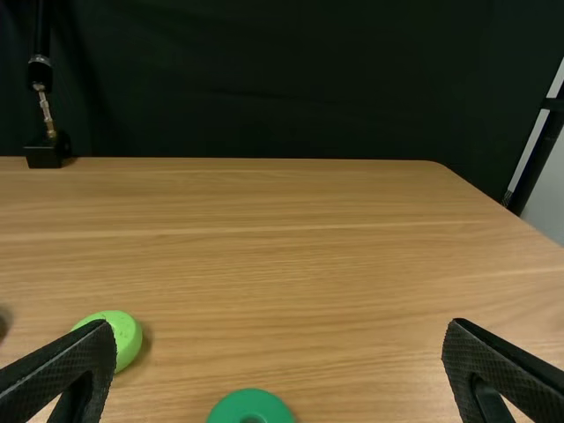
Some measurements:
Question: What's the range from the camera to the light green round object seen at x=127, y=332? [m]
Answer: 0.255

